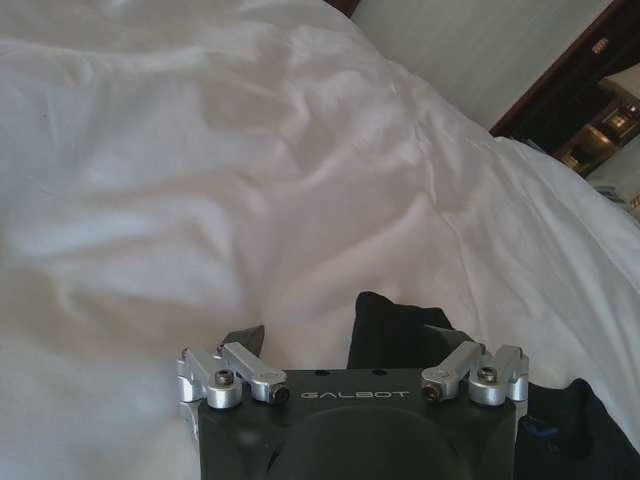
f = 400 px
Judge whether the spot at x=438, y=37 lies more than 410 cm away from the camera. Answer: No.
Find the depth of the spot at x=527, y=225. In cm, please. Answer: About 63.8 cm.
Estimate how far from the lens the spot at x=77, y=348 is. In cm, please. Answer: About 14.7 cm.
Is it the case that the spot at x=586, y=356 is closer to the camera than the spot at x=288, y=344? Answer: No.
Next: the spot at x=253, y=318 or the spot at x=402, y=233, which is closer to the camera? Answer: The spot at x=253, y=318.
